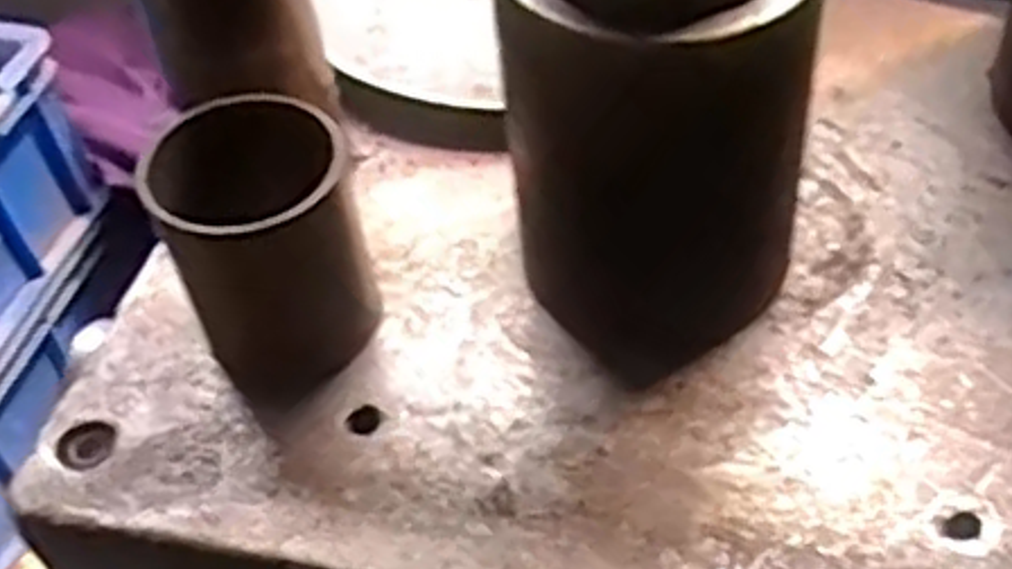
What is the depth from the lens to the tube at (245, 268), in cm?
47.5
